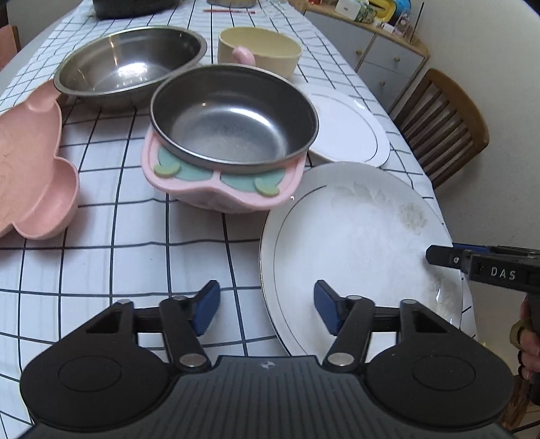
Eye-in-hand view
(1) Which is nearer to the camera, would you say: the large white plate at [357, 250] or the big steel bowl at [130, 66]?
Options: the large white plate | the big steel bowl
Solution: the large white plate
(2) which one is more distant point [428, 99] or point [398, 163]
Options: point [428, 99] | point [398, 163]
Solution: point [428, 99]
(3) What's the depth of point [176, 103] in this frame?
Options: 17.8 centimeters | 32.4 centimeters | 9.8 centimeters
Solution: 17.8 centimeters
